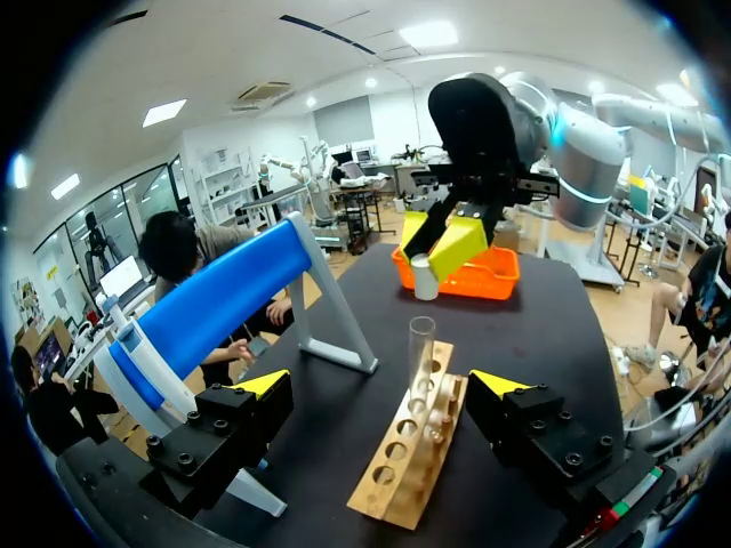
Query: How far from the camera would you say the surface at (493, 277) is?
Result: approximately 0.473 m
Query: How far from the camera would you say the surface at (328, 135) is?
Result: approximately 5.268 m
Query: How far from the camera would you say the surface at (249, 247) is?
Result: approximately 0.237 m
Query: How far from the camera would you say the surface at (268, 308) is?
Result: approximately 1.033 m
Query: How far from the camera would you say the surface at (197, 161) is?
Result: approximately 3.014 m
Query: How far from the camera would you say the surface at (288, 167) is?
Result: approximately 2.426 m
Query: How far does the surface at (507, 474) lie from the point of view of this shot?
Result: approximately 0.205 m
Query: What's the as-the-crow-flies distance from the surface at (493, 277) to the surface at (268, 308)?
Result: approximately 0.938 m
